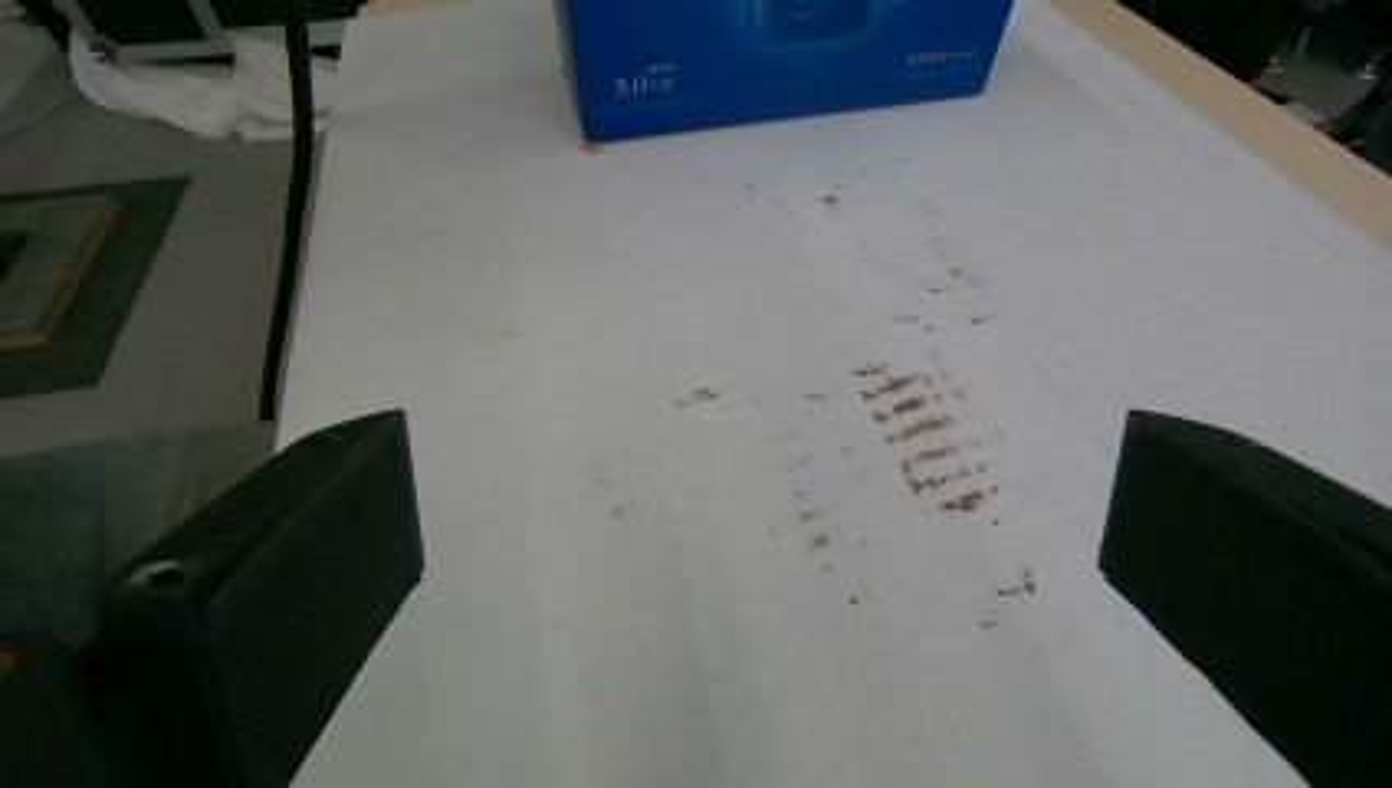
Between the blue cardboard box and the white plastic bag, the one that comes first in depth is the blue cardboard box.
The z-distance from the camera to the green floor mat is one hundred twenty-one centimetres.
